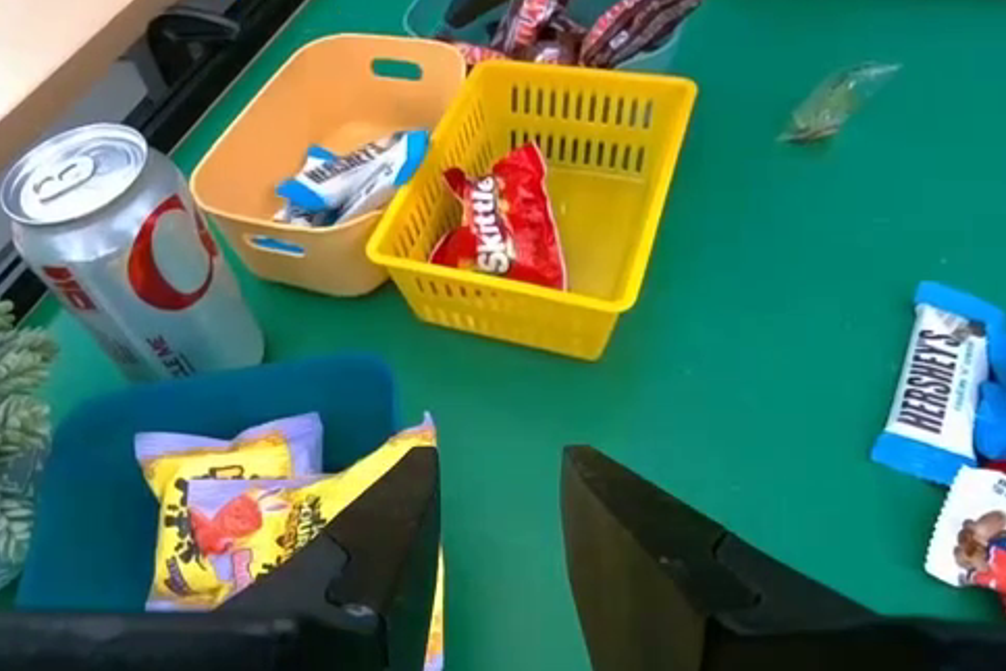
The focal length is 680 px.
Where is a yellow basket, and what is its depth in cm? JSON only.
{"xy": [603, 117], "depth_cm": 35.1}
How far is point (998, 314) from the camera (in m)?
0.284
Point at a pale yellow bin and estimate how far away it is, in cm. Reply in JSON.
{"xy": [362, 86], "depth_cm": 40.5}
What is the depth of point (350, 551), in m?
0.069
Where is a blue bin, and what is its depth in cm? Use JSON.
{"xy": [96, 524], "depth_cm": 24.7}
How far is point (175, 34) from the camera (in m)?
0.500
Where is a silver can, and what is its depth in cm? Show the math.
Location: (113, 242)
Opposite edges: (61, 297), (204, 224)
Span in pixels = sqrt((204 - 61)**2 + (297 - 224)**2) = 161 px
Physical span ~ 5.8 cm
Depth = focal length * physical span / span in pixels = 680 * 5.8 / 161 = 24.5 cm
